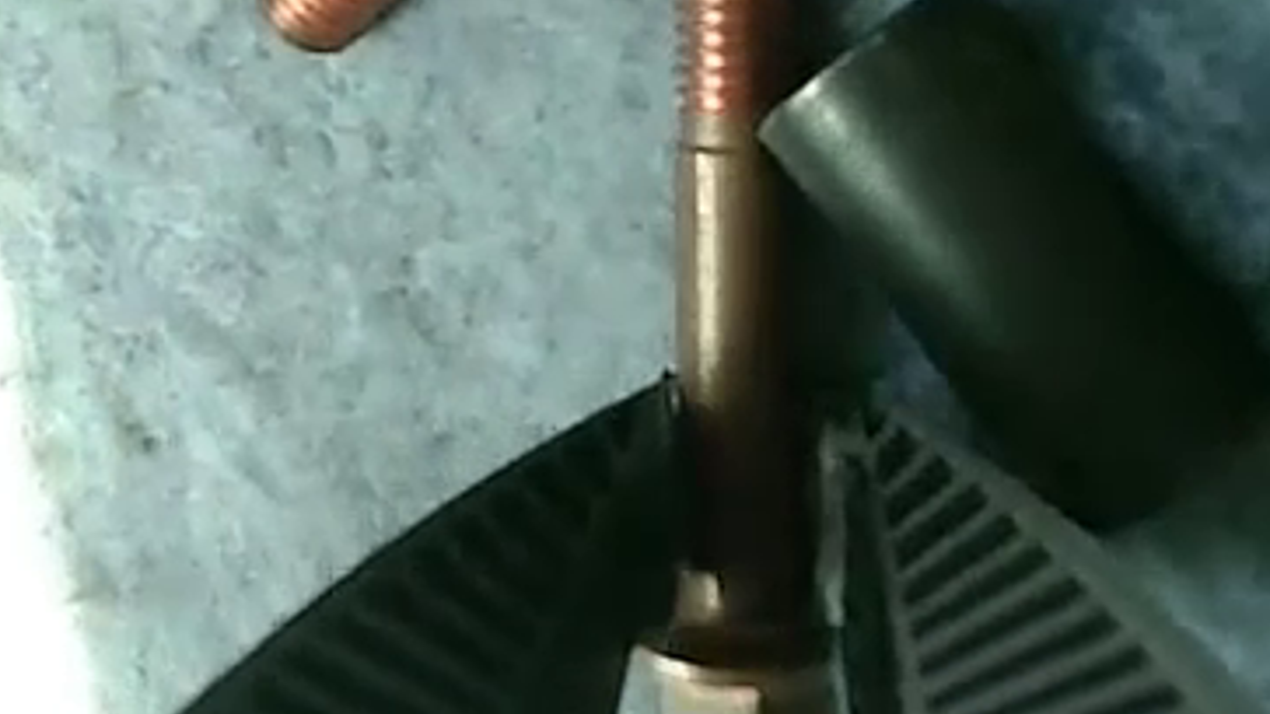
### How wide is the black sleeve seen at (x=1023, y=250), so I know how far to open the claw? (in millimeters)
Approximately 18 mm

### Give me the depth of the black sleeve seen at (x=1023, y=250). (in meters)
Approximately 0.101 m

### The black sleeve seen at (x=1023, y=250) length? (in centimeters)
Approximately 3.5 cm

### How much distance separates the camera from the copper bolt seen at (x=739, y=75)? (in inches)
Approximately 4.5 in

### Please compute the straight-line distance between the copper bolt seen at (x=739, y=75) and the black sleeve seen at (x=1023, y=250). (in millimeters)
Approximately 26 mm

